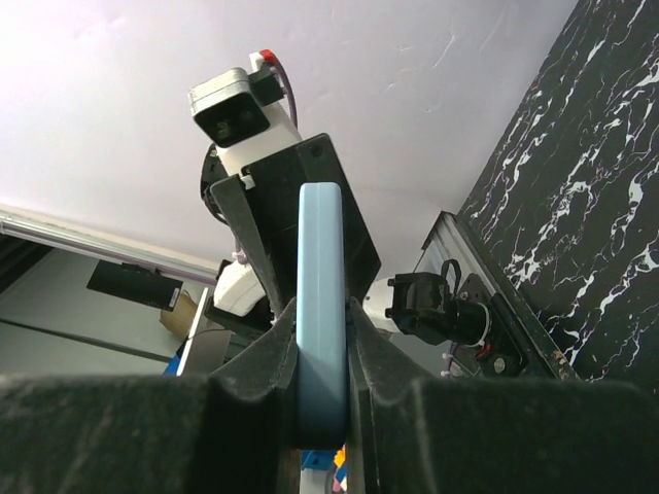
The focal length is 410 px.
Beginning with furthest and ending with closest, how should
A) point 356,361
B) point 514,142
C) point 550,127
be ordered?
point 514,142, point 550,127, point 356,361

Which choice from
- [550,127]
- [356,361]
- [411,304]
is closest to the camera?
[356,361]

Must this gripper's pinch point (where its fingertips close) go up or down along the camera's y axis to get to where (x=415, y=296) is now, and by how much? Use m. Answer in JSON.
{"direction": "down", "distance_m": 0.041}

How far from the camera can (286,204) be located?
27.4 centimetres

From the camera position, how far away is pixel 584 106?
517 mm

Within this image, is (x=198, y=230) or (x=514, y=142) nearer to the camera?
(x=514, y=142)

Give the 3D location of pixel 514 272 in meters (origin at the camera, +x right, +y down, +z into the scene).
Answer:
(0.256, 0.029, 0.558)

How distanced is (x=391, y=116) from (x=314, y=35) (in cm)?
19.0

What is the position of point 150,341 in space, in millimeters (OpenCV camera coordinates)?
(-1389, 698, 3113)

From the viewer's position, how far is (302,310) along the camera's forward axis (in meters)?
0.10

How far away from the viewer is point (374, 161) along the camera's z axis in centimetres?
77.0

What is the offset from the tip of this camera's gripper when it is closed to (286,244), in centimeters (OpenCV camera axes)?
(-2.8, -2.4, 12.8)

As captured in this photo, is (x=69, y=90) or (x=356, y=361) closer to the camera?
(x=356, y=361)

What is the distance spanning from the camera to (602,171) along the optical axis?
0.46 meters

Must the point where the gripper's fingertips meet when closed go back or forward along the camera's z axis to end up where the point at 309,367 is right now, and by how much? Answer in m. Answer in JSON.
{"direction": "back", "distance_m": 0.056}

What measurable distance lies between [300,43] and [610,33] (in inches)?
17.39

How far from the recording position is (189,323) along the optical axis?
3106 mm

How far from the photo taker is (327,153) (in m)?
0.26

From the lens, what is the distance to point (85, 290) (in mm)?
3295

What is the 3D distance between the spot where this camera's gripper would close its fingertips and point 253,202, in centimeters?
14.2

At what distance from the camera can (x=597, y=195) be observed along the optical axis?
45.3 centimetres

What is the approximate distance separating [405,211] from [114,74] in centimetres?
58.5

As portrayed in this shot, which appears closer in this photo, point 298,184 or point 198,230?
point 298,184

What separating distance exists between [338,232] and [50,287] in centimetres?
386.1

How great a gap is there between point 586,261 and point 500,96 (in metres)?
0.39

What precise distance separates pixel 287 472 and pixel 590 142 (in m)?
0.55

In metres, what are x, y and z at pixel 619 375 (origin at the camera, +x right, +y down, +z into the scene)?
(0.267, 0.115, 0.368)
